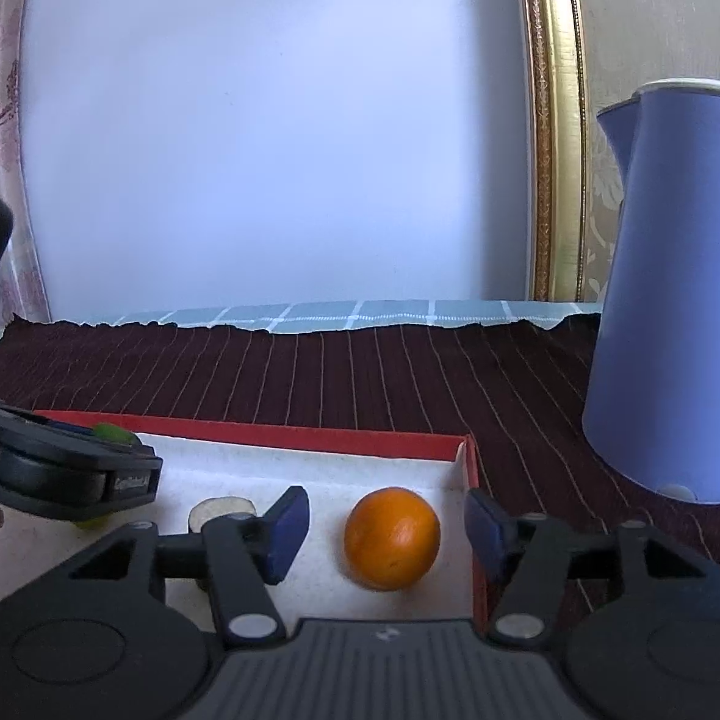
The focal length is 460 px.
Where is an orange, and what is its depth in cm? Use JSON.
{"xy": [390, 530], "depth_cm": 16.0}
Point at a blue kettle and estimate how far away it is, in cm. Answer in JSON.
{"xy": [705, 365], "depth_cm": 19.1}
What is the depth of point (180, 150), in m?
0.734
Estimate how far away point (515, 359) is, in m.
0.384
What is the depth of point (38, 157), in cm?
78.6
